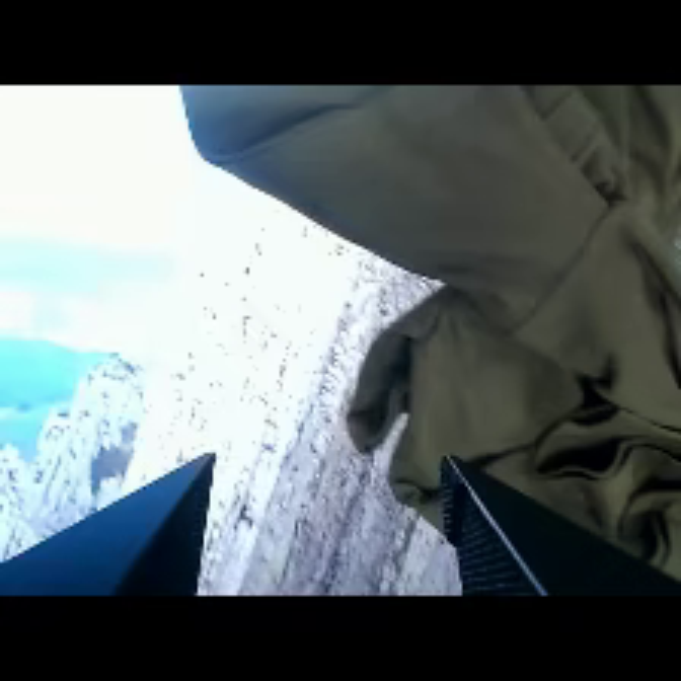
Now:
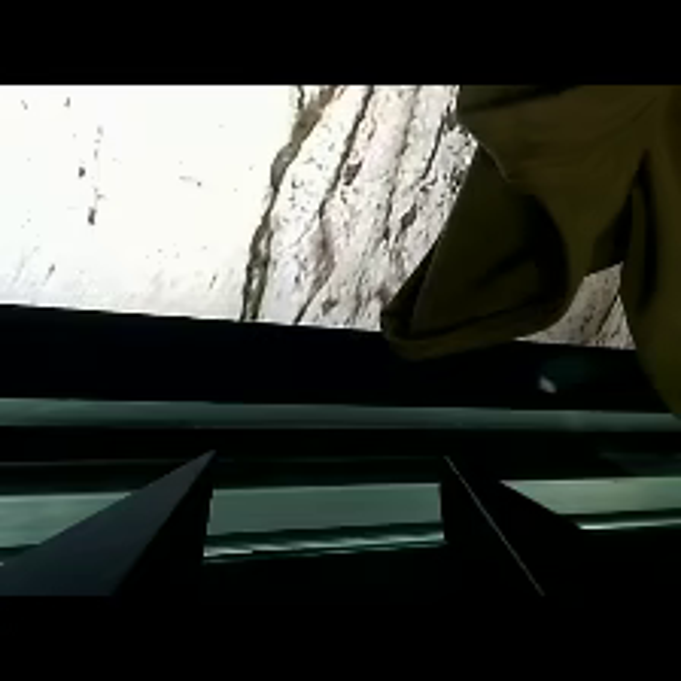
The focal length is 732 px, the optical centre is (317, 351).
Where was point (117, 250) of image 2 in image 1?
out of view
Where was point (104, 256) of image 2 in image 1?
out of view
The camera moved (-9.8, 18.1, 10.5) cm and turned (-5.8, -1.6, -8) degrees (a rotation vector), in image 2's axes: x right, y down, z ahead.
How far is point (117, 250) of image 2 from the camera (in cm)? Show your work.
Same point in image 1: out of view, so can't triangulate
Estimated depth ≈ 27.4 cm
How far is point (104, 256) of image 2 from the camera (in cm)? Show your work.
Same point in image 1: out of view, so can't triangulate
Estimated depth ≈ 27.4 cm
